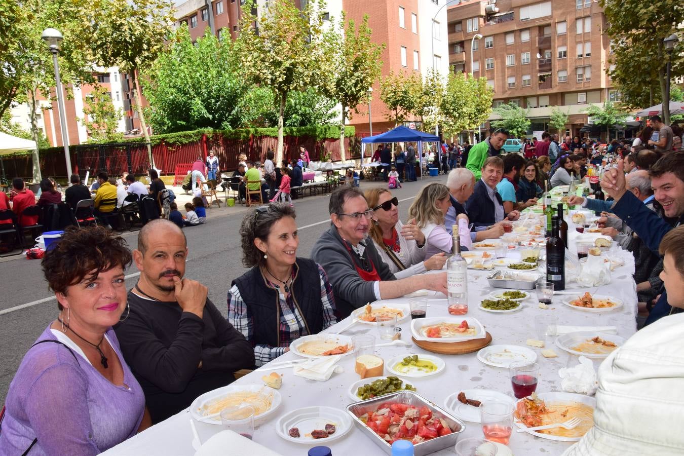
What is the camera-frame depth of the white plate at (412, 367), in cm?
238.9
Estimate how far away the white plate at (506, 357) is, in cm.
246.5
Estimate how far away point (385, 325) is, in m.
2.852
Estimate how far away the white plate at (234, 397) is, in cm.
212.3
